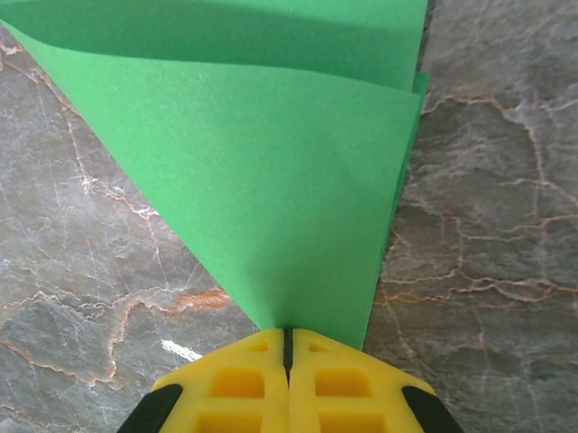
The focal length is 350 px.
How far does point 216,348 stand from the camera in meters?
0.11

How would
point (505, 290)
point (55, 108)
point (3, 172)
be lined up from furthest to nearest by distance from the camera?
point (3, 172), point (55, 108), point (505, 290)

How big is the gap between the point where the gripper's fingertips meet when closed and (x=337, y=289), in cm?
2.5

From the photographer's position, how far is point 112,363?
133 millimetres

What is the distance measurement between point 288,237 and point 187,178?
26 mm

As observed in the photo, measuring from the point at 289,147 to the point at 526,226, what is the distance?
0.153ft

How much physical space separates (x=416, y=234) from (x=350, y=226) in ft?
0.05

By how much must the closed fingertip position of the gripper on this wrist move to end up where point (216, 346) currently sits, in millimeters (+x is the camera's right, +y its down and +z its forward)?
(-24, 5, 13)

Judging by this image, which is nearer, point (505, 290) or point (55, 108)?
point (505, 290)

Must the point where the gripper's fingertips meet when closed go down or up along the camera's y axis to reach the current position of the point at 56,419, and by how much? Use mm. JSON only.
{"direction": "down", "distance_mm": 62}

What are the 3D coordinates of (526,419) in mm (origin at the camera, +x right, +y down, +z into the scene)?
(49, 43, 73)

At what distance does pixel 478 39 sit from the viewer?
0.199 feet

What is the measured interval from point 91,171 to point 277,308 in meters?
0.07

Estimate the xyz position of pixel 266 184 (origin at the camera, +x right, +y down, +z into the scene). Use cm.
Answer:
(-0.5, -0.6, 7.3)

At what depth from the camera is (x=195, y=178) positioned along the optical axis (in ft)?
0.26

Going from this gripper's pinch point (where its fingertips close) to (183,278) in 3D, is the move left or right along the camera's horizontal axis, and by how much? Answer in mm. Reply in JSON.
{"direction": "left", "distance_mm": 33}

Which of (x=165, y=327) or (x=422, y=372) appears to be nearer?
(x=422, y=372)

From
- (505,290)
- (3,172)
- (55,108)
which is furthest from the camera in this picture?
(3,172)

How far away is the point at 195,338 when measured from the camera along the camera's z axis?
0.360 feet

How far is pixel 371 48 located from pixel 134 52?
0.185ft

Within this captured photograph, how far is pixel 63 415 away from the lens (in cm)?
16.1

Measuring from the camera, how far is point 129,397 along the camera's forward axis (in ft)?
0.44

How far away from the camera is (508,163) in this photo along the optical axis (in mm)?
63

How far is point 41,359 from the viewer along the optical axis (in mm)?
156

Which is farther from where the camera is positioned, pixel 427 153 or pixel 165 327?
pixel 165 327

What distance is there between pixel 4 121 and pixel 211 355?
0.384 ft

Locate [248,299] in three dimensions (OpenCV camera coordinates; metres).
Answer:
(-0.011, 0.022, 0.090)
